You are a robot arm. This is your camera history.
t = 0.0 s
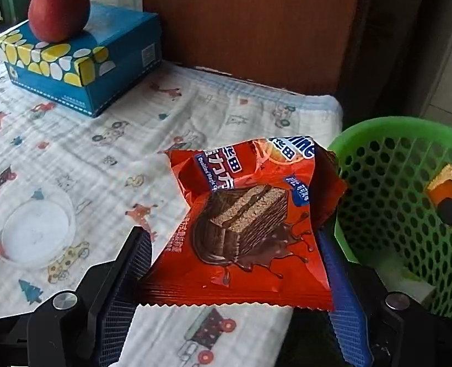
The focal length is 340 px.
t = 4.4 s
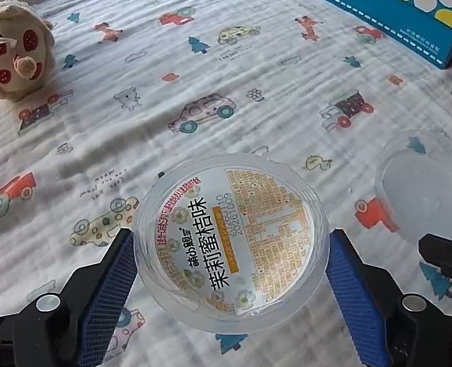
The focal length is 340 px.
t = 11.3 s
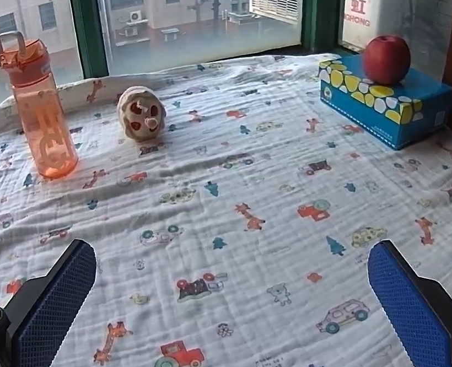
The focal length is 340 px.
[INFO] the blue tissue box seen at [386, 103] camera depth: 19 inches.
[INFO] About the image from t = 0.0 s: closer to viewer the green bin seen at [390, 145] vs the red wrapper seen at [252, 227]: The red wrapper.
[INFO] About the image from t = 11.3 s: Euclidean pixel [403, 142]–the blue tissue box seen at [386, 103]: 3 inches.
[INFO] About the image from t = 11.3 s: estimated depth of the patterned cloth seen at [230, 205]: 17 inches.
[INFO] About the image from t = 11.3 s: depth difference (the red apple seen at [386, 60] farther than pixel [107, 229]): 3 inches.
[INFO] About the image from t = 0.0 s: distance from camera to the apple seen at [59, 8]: 13 inches.
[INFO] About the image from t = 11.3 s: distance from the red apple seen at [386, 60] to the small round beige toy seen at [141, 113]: 16 inches.
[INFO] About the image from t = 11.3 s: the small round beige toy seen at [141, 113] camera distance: 21 inches.
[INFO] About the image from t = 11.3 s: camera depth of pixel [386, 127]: 20 inches.
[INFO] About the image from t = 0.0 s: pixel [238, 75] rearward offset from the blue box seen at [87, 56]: 5 inches.
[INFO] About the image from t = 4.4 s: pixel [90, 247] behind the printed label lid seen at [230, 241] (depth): 3 inches.
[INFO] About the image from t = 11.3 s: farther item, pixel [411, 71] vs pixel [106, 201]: Pixel [411, 71].
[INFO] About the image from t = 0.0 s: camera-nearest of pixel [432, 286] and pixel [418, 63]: Pixel [432, 286].
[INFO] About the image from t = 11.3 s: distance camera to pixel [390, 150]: 20 inches.
